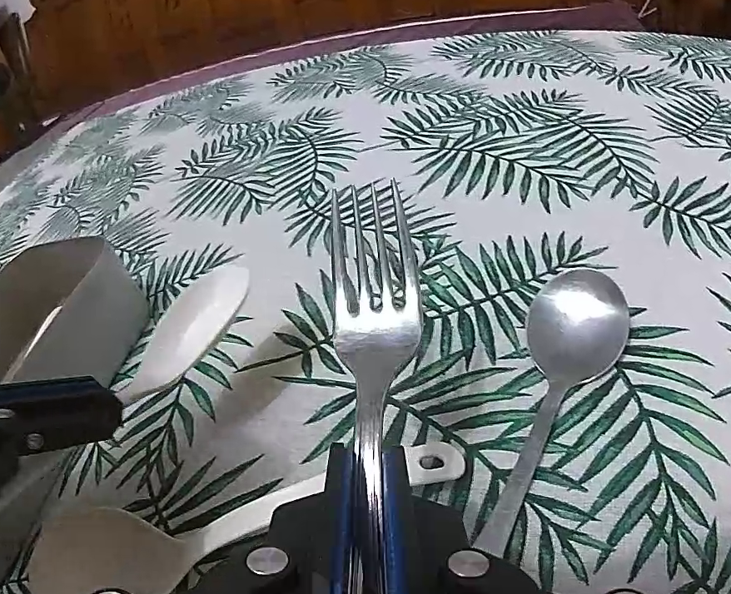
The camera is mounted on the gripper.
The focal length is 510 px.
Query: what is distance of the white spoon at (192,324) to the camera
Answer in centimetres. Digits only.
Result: 19.5
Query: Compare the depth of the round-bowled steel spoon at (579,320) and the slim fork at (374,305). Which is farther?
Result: round-bowled steel spoon
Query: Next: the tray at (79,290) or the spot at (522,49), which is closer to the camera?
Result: tray at (79,290)
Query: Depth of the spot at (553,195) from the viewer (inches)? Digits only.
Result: 11.0
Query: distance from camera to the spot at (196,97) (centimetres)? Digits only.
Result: 65.7
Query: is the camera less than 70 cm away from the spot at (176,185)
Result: yes
